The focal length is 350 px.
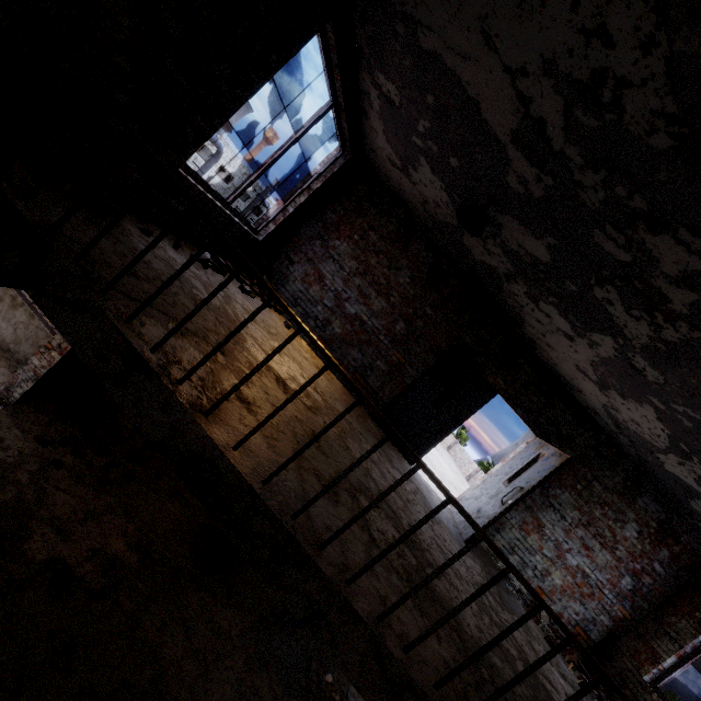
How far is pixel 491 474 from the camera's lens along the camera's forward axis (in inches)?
266

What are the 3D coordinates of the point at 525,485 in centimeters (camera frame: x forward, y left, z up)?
(573, -285, -221)

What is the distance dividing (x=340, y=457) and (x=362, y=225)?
15.9 feet

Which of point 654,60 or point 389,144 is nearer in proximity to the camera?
point 654,60

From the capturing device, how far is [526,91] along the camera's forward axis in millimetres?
2695

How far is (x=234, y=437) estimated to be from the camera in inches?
87.5

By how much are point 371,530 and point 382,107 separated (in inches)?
200

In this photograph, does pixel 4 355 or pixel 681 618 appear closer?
pixel 4 355

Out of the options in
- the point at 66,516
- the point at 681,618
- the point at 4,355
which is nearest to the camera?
the point at 66,516

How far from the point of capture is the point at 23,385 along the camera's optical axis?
5.04 m

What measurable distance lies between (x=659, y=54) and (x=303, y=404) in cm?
370

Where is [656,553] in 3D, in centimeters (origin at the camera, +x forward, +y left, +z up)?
(655, -572, -380)

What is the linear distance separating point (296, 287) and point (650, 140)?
5657mm

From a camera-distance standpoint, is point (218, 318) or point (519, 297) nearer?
point (218, 318)

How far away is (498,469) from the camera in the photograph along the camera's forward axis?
6715mm

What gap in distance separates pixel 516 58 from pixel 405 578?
404 cm

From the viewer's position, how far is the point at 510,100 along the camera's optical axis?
2.88 m

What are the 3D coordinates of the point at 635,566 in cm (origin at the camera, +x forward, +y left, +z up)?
(658, -536, -406)

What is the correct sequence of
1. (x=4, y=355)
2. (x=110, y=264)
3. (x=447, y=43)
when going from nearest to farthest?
(x=110, y=264)
(x=447, y=43)
(x=4, y=355)

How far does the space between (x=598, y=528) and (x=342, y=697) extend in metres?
5.57

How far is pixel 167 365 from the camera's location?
2.18 meters

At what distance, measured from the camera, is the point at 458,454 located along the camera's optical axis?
1875 centimetres

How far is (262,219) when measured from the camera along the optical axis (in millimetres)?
6344
